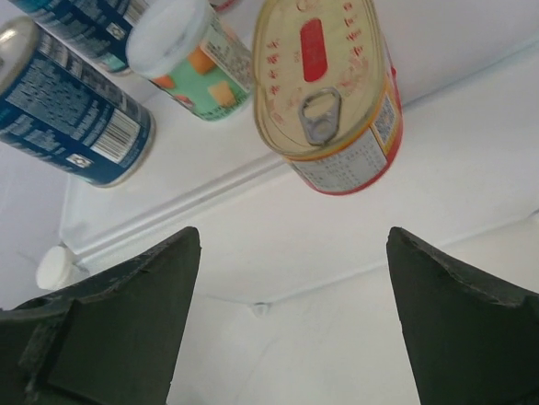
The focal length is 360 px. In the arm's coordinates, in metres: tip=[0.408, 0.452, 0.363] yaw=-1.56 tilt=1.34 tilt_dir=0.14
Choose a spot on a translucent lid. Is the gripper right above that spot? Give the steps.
Translucent lid: at (170, 29)
Where the gripper would land: (435, 307)
Offset right in the image ~ -0.078 m
Offset up in the image ~ 0.142 m
Image right, in the arm's axes = (cos(yaw), sin(yaw)) = (cos(-1.56), sin(-1.56)) = (0.011, -1.000)
Image up, in the arm's axes = (-sin(yaw), cos(yaw)) = (1.000, 0.011)
Move = offset right * image right + offset up * image up = -0.078 * (0.011, -1.000) + 0.142 * (1.000, 0.011) = (0.141, 0.080) m
Goal = tip + move = (0.408, 0.452) + (0.141, 0.080) = (0.549, 0.532) m
Length of the move = sqrt(0.141**2 + 0.080**2) = 0.162 m
Lined up (within 0.02 m)? 0.162 >= 0.02, so no
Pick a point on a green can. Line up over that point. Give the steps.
Green can: at (180, 46)
Where the gripper would land: (435, 307)
Offset right in the image ~ -0.070 m
Offset up in the image ~ 0.126 m
Image right, in the arm's axes = (cos(yaw), sin(yaw)) = (cos(-1.56), sin(-1.56)) = (0.011, -1.000)
Image up, in the arm's axes = (-sin(yaw), cos(yaw)) = (1.000, 0.011)
Move = offset right * image right + offset up * image up = -0.070 * (0.011, -1.000) + 0.126 * (1.000, 0.011) = (0.125, 0.071) m
Goal = tip + move = (0.408, 0.452) + (0.125, 0.071) = (0.533, 0.523) m
Length of the move = sqrt(0.125**2 + 0.071**2) = 0.144 m
Already lined up (within 0.02 m)? 0.144 >= 0.02, so no
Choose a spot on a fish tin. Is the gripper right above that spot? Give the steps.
Fish tin: at (68, 117)
Where the gripper would land: (435, 307)
Offset right in the image ~ -0.168 m
Offset up in the image ~ 0.105 m
Image right, in the arm's axes = (cos(yaw), sin(yaw)) = (cos(-1.56), sin(-1.56)) = (0.011, -1.000)
Image up, in the arm's axes = (-sin(yaw), cos(yaw)) = (1.000, 0.011)
Move = offset right * image right + offset up * image up = -0.168 * (0.011, -1.000) + 0.105 * (1.000, 0.011) = (0.103, 0.169) m
Goal = tip + move = (0.408, 0.452) + (0.103, 0.169) = (0.511, 0.621) m
Length of the move = sqrt(0.103**2 + 0.169**2) = 0.198 m
Lined up (within 0.02 m)? 0.198 >= 0.02, so no
